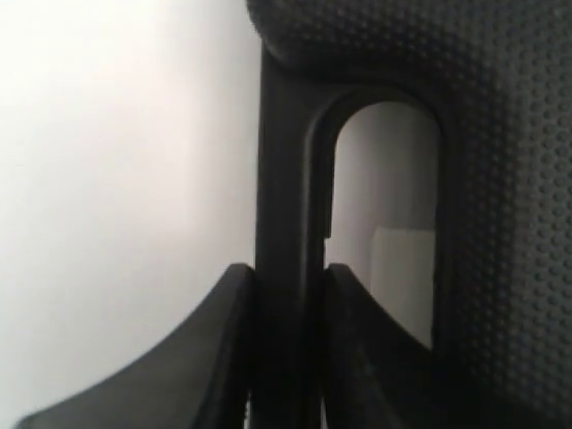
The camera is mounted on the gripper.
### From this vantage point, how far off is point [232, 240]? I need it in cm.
17.0

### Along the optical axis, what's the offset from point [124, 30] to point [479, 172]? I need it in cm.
-9.5

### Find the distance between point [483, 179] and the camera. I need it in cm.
7.9

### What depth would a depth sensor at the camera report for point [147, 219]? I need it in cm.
17.9

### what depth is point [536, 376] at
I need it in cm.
7.6

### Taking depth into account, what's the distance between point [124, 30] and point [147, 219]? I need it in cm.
6.6

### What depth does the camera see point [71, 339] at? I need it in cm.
19.2

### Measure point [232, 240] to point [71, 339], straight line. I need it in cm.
7.5

